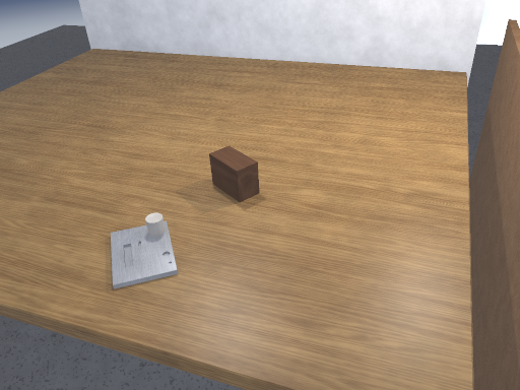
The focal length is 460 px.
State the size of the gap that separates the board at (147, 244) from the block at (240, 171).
14 cm.
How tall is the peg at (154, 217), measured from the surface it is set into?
3 cm.
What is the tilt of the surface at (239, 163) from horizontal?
1 degree.
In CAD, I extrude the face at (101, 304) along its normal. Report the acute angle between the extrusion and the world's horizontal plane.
90 degrees.
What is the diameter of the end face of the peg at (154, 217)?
3 cm.
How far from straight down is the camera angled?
56 degrees.
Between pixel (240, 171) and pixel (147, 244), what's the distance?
21 cm.
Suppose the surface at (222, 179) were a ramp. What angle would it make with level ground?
90 degrees.
